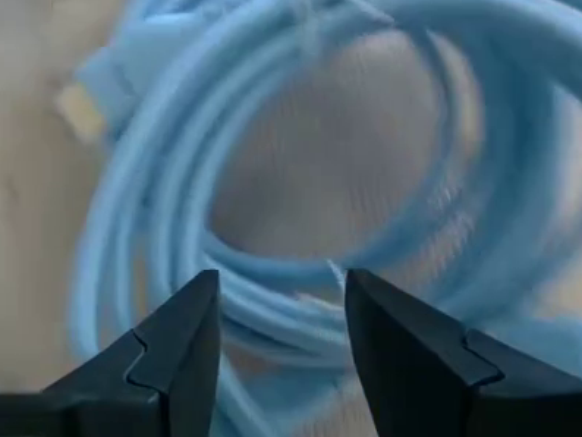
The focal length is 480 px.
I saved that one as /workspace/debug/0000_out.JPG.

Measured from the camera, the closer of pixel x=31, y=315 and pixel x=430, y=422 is pixel x=430, y=422.
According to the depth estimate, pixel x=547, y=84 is 120 mm from the camera.
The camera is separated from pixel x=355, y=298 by 108 mm.
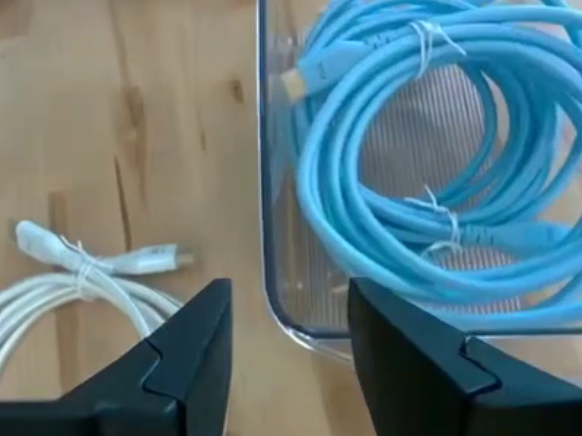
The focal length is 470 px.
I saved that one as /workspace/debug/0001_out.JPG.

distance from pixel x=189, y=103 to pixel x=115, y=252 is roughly 106 mm
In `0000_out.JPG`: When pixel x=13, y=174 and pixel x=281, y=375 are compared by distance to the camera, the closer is pixel x=281, y=375.
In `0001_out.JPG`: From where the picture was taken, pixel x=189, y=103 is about 302 mm away.
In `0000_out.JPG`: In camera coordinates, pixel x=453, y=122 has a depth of 184 mm.
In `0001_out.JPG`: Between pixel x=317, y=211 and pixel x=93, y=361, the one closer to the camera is pixel x=317, y=211.
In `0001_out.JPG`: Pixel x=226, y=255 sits 265 mm from the camera.
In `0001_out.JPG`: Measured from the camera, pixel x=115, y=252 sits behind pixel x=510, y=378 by 197 mm.
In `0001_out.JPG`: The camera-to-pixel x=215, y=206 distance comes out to 276 mm.
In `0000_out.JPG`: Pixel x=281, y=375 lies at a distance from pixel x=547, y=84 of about 109 mm.
